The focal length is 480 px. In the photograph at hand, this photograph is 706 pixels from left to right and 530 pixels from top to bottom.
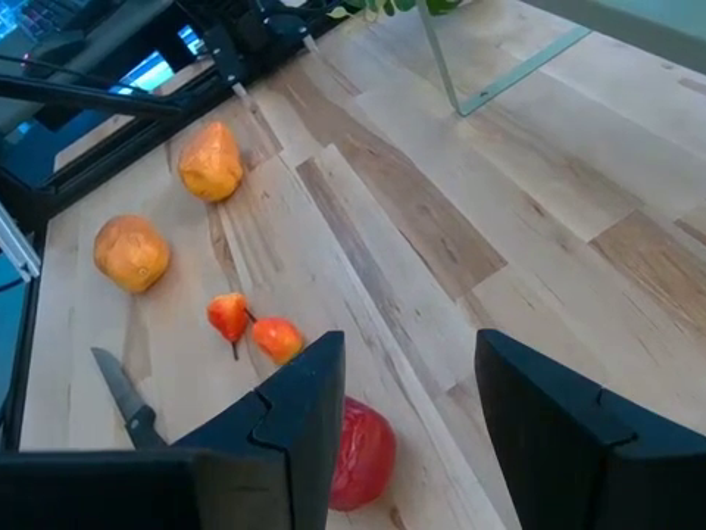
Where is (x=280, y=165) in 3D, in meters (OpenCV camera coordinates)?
(-0.073, -0.100, 0.483)

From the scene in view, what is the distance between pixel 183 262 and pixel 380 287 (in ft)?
0.707

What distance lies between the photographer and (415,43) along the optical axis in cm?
51.0

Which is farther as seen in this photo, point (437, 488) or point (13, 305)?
point (13, 305)

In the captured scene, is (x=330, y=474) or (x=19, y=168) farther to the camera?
(x=19, y=168)

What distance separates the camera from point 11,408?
0.436 meters

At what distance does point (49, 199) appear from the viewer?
0.631 meters

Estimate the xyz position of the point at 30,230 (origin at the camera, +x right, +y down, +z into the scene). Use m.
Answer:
(-0.419, -0.045, 0.629)

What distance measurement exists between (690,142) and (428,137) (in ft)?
0.632

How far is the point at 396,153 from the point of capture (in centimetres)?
41.6

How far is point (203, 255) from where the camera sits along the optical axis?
0.449 metres

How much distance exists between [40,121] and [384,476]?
86.1cm

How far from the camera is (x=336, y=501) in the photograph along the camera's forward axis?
0.225 m

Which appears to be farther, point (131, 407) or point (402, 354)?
point (131, 407)

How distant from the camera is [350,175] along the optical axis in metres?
0.425

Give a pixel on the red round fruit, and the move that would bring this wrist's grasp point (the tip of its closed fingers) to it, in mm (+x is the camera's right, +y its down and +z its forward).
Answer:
(361, 454), offset (-11, 71, 117)

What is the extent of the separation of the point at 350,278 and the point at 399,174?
10.5 centimetres

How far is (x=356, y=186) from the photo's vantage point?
413 mm
